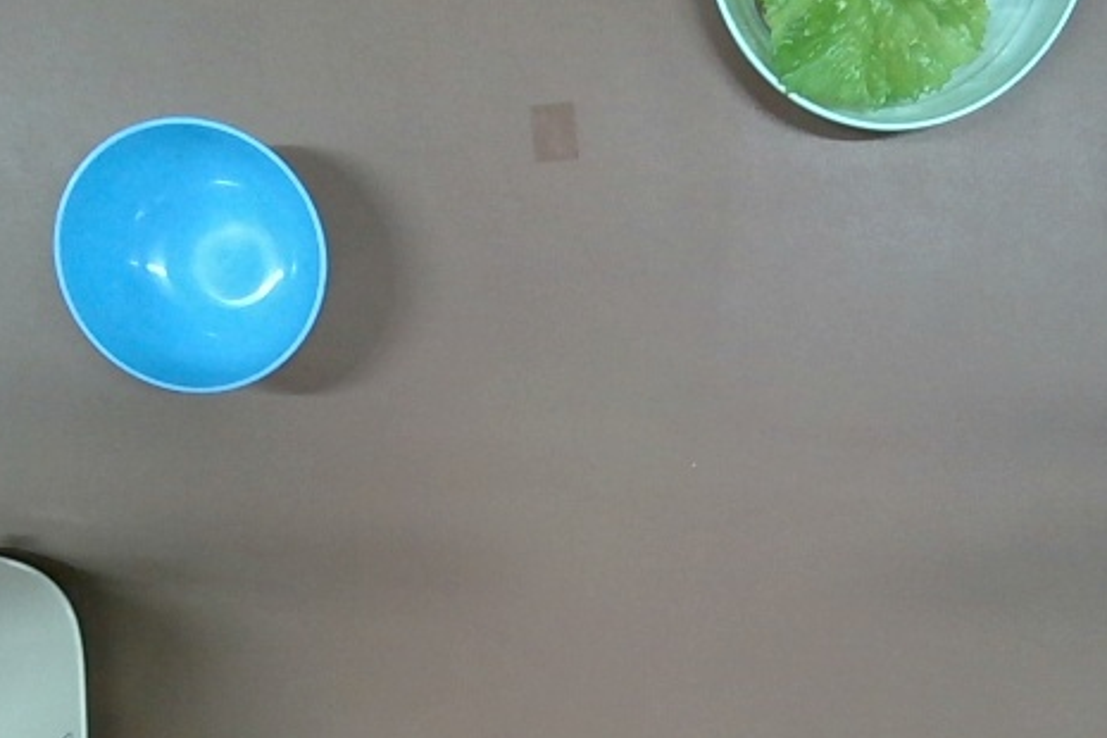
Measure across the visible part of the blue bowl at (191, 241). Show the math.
Physical span ≈ 13.7 cm
Opposite edges: (190, 117), (190, 391)
Span in pixels = 391 - 117 = 274 px
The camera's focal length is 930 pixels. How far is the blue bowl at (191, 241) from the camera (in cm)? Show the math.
Depth = focal length * physical span / span in pixels = 930 * 13.7 / 274 = 46.5 cm
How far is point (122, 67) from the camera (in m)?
0.49
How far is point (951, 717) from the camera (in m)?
0.57
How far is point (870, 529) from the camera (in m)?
0.55
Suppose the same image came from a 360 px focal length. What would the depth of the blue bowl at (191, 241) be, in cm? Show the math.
Depth = focal length * physical span / span in pixels = 360 * 13.7 / 274 = 18.0 cm
